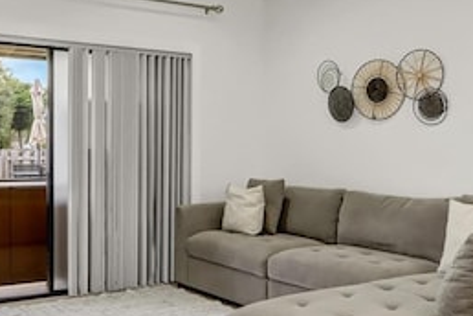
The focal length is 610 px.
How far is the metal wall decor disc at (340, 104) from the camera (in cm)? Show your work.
Edges: (340, 84), (340, 123)
True span ≈ 30.3 cm
Apparent span = 123 - 84 = 39 px
Depth = focal length · true span / apparent span = 610 · 30.3 / 39 = 473.9 cm
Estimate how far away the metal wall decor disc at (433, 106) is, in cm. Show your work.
Edges: (432, 88), (432, 124)
True span ≈ 24.6 cm
Apparent span = 124 - 88 = 36 px
Depth = focal length · true span / apparent span = 610 · 24.6 / 36 = 416.8 cm
